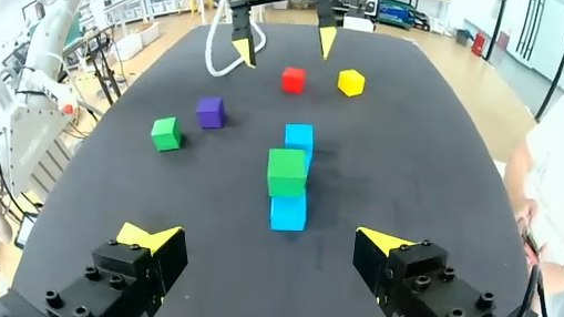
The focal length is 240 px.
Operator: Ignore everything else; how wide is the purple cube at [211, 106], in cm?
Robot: Close to 3.7 cm.
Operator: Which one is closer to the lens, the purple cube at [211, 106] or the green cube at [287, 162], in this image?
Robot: The closer one is the green cube.
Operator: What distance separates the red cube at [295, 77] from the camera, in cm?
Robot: The red cube at [295, 77] sits about 34.4 cm away.
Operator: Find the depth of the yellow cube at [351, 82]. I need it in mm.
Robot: Its depth is about 344 mm.
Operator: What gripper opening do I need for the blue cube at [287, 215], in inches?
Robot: My estimate is 1.1 in.
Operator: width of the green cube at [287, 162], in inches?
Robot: It's about 1.2 in across.
